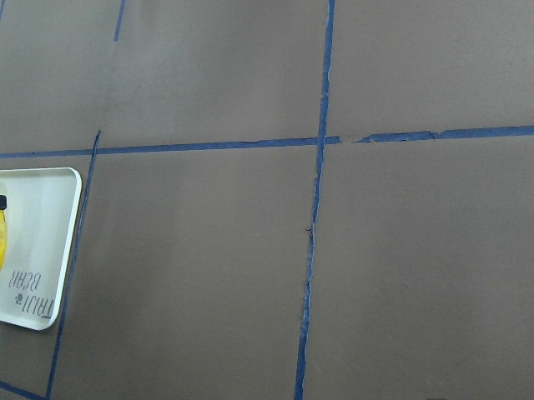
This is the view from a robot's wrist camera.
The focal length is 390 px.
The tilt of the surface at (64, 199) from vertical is 89°.
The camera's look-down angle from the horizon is 62°.
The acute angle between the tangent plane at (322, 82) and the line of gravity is 90°.
